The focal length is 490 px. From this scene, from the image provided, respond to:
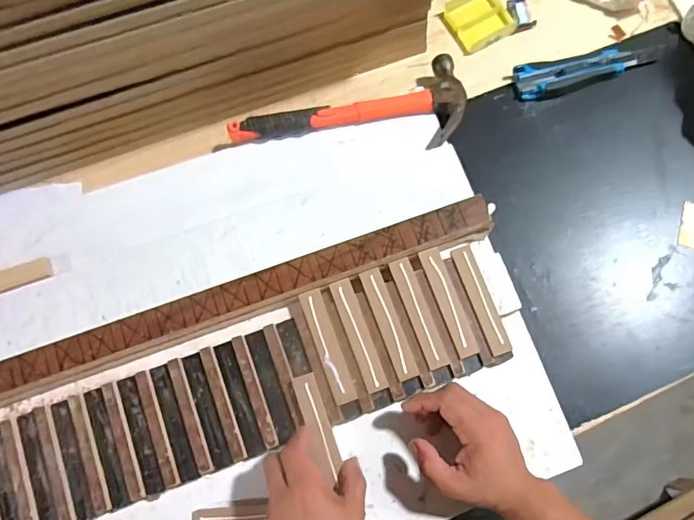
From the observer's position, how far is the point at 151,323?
47.5 centimetres

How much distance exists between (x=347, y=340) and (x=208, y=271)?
0.153 metres

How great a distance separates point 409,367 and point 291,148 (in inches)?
10.53

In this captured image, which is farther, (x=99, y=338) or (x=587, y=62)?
(x=587, y=62)

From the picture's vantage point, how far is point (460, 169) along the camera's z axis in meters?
0.512

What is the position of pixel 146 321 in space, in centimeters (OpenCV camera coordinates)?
(-18.1, 6.0, 47.6)

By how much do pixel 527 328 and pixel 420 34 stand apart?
0.345 meters

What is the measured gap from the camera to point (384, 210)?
50.8 cm

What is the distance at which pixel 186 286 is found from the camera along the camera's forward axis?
499mm

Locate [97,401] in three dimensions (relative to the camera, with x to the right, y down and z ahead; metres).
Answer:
(-0.228, 0.134, 0.475)

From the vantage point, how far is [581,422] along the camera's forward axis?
1.498 feet

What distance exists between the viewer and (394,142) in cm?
54.4

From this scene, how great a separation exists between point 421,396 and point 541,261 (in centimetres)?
21.0

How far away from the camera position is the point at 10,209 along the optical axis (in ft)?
1.862

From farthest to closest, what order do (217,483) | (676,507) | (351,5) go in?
1. (676,507)
2. (351,5)
3. (217,483)

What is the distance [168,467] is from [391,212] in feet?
1.049

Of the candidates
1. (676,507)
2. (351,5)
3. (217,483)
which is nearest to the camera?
(217,483)

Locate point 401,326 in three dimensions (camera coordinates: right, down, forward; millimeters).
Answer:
(54, 65, 464)

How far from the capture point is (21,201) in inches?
22.49

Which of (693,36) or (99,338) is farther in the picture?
(693,36)

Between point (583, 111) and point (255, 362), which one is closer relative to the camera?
point (255, 362)

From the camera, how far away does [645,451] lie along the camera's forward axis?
109.6 cm

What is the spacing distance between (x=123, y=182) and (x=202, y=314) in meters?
0.200
